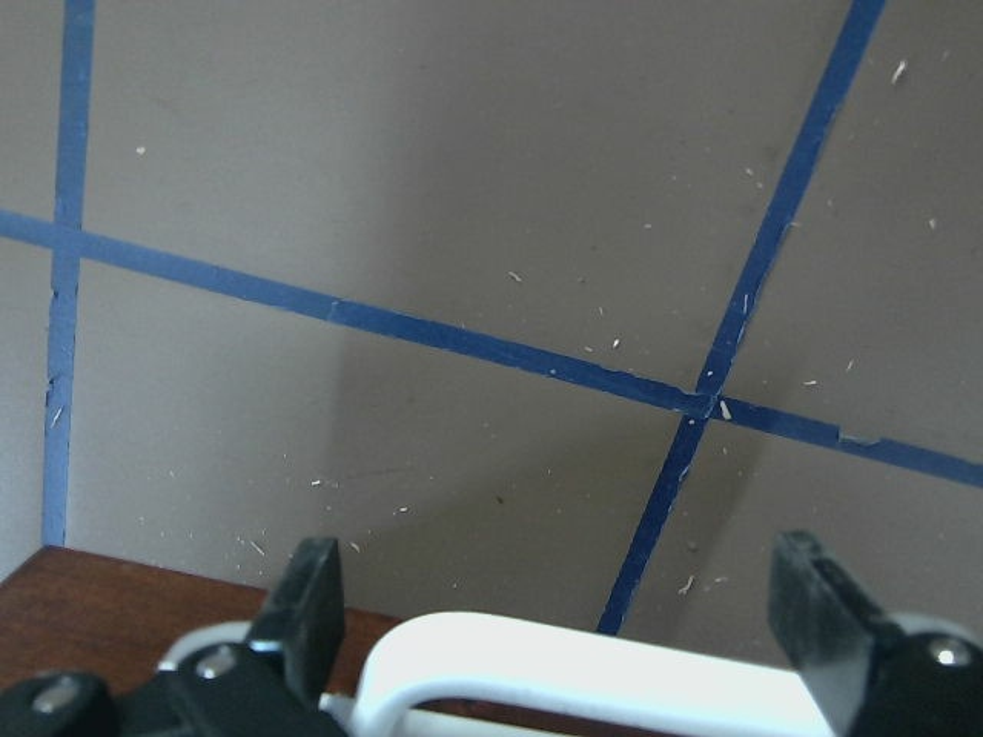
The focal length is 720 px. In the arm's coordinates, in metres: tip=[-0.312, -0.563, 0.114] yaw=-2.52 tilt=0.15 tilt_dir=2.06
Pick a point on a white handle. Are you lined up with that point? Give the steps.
White handle: pixel (584, 677)
Going straight down, the gripper lands at: (547, 362)
Offset right in the image ≈ 0.007 m
Offset up in the image ≈ -0.028 m
Image right, in the arm's axes = (cos(yaw), sin(yaw)) = (cos(-2.52), sin(-2.52)) = (-0.813, -0.582)
Image up, in the arm's axes = (-sin(yaw), cos(yaw)) = (0.582, -0.813)
Move = offset right × image right + offset up × image up = 0.007 × (-0.813, -0.582) + (-0.028) × (0.582, -0.813) = (-0.022, 0.019) m
Target = tip + move = (-0.312, -0.563) + (-0.022, 0.019) = (-0.334, -0.544) m
Length of the move = √((-0.022)² + 0.019²) = 0.029 m
Lined up (within 0.02 m)? 0.029 ≥ 0.02, so no
